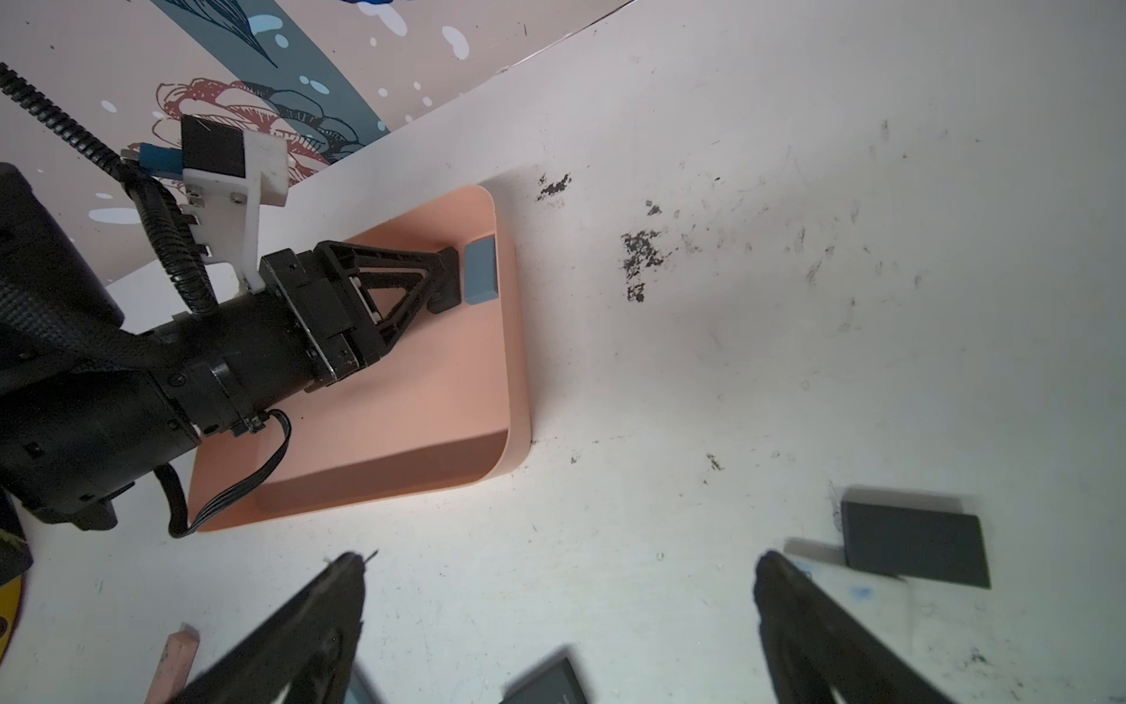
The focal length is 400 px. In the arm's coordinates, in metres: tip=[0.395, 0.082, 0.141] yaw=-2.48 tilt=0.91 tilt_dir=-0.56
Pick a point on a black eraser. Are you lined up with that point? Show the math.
Black eraser: pixel (897, 541)
Where the gripper would land, going straight down: (658, 543)
Gap right in the image ~ 0.098 m
Gap up in the image ~ 0.004 m
Image right, in the arm's axes = (cos(yaw), sin(yaw)) = (cos(-2.48), sin(-2.48)) = (-0.789, -0.614)
Image up, in the arm's axes = (-sin(yaw), cos(yaw)) = (0.614, -0.789)
Move = gap right * image right + gap up * image up = 0.098 * (-0.789, -0.614) + 0.004 * (0.614, -0.789) = (-0.075, -0.063) m
Target = tip + move = (0.395, 0.082) + (-0.075, -0.063) = (0.320, 0.019) m
Length of the move = sqrt((-0.075)**2 + (-0.063)**2) = 0.098 m
Lined up (within 0.02 m)? 0.098 >= 0.02, so no
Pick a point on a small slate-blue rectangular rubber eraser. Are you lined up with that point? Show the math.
Small slate-blue rectangular rubber eraser: pixel (482, 289)
Where the gripper would land, going straight down: (658, 543)
Gap right in the image ~ -0.108 m
Gap up in the image ~ 0.150 m
Image right, in the arm's axes = (cos(yaw), sin(yaw)) = (cos(-2.48), sin(-2.48)) = (-0.789, -0.614)
Image up, in the arm's axes = (-sin(yaw), cos(yaw)) = (0.614, -0.789)
Move = gap right * image right + gap up * image up = -0.108 * (-0.789, -0.614) + 0.150 * (0.614, -0.789) = (0.177, -0.052) m
Target = tip + move = (0.395, 0.082) + (0.177, -0.052) = (0.572, 0.030) m
Length of the move = sqrt(0.177**2 + (-0.052)**2) = 0.184 m
Lined up (within 0.02 m)? 0.184 >= 0.02, so no
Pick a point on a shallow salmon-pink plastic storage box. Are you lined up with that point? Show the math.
Shallow salmon-pink plastic storage box: pixel (424, 423)
Where the gripper would land, going straight down: (658, 543)
Gap right in the image ~ -0.156 m
Gap up in the image ~ 0.066 m
Image right, in the arm's axes = (cos(yaw), sin(yaw)) = (cos(-2.48), sin(-2.48)) = (-0.789, -0.614)
Image up, in the arm's axes = (-sin(yaw), cos(yaw)) = (0.614, -0.789)
Move = gap right * image right + gap up * image up = -0.156 * (-0.789, -0.614) + 0.066 * (0.614, -0.789) = (0.164, 0.044) m
Target = tip + move = (0.395, 0.082) + (0.164, 0.044) = (0.559, 0.126) m
Length of the move = sqrt(0.164**2 + 0.044**2) = 0.170 m
Lined up (within 0.02 m)? 0.170 >= 0.02, so no
